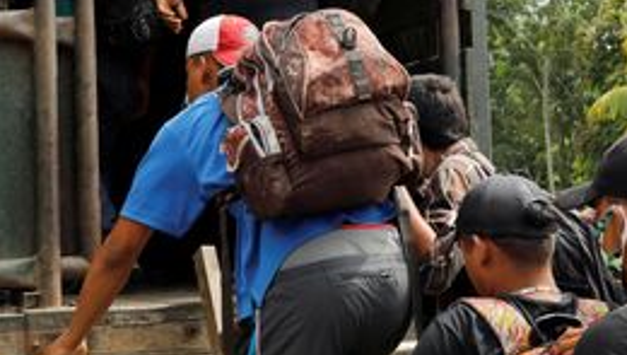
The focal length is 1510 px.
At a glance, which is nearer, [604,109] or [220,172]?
[220,172]

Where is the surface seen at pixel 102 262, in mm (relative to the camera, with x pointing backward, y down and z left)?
(-3490, 194, 486)

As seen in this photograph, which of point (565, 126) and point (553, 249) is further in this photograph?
point (565, 126)

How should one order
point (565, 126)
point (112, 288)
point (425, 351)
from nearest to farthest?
point (425, 351) < point (112, 288) < point (565, 126)

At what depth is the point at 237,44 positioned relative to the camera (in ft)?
12.6

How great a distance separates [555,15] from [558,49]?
0.96 m

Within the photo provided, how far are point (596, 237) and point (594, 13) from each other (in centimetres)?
3913

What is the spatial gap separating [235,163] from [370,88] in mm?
353

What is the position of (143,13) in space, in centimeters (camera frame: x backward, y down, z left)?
(-465, -51, 53)

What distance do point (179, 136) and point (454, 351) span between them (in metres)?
0.96

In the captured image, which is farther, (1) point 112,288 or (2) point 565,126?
(2) point 565,126

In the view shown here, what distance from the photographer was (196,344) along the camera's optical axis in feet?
12.8

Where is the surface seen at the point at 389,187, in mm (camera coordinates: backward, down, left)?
(-3545, 22, -179)

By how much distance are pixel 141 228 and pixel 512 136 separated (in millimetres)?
40952

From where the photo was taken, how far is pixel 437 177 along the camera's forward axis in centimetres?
394

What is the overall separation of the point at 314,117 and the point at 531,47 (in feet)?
129

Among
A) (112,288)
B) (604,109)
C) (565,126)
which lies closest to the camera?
(112,288)

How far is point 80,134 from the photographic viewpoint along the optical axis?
392 cm

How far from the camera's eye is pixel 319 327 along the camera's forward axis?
343 cm

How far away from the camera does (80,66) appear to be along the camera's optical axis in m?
3.91

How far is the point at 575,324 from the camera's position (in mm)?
2972

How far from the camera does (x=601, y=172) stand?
272 cm

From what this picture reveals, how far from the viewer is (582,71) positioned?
138ft
